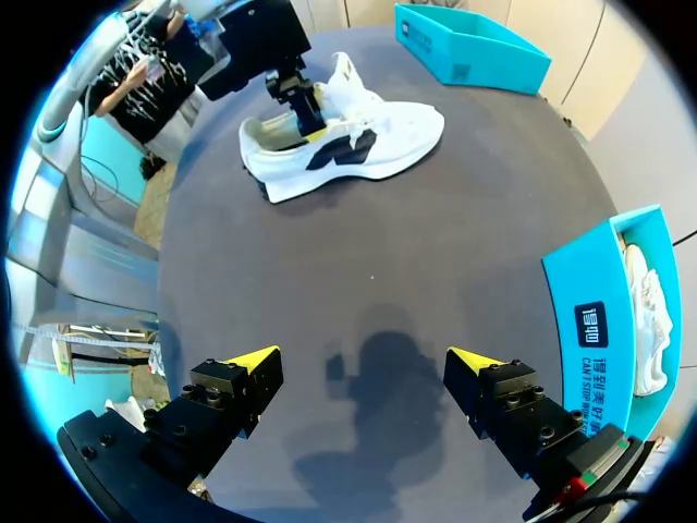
(1) Based on this photo, what's the distance between the surface at (224, 329) and the surface at (466, 362) in mm? Number only.
Solution: 311
(2) please estimate depth for the white sneaker at (359, 143)
(in mm) Number only.
Solution: 256
(3) Seen from the camera, which is farther off, the surface at (453, 145) or the surface at (467, 437)?
Solution: surface at (453, 145)
